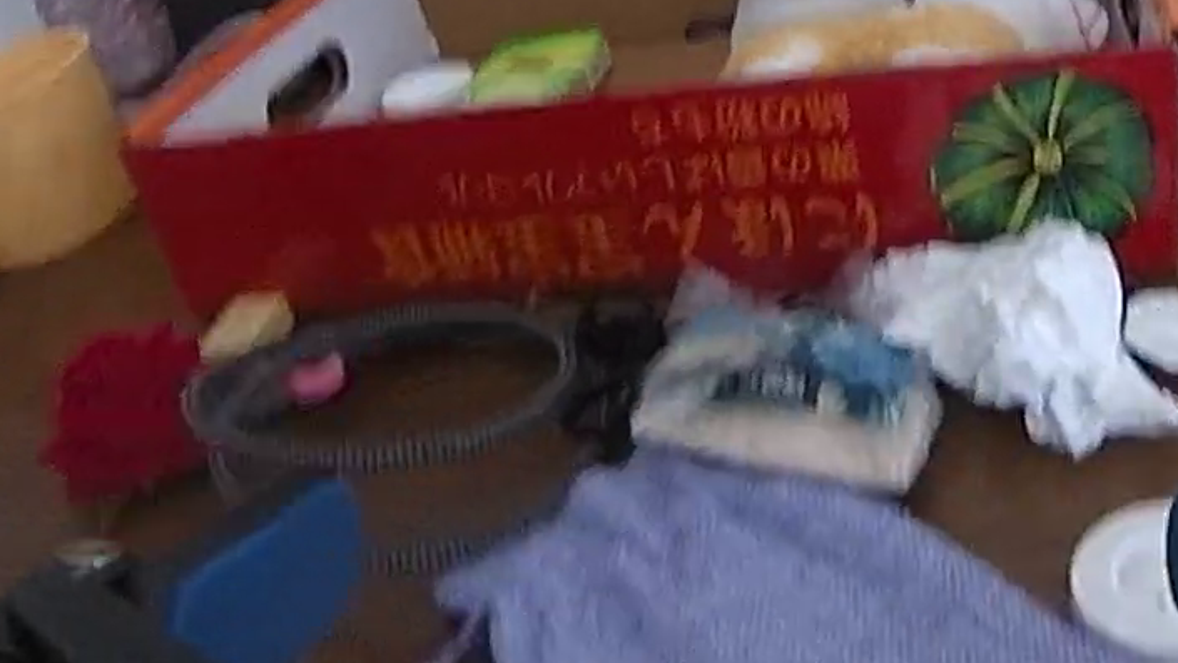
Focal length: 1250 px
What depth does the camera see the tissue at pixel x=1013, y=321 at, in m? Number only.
0.280

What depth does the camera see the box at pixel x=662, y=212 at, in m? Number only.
0.350

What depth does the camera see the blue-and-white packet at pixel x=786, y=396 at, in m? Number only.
0.281

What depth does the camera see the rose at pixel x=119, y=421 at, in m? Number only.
0.311

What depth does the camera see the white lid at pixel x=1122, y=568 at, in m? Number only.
0.235

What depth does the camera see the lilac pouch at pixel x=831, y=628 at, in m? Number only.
0.240

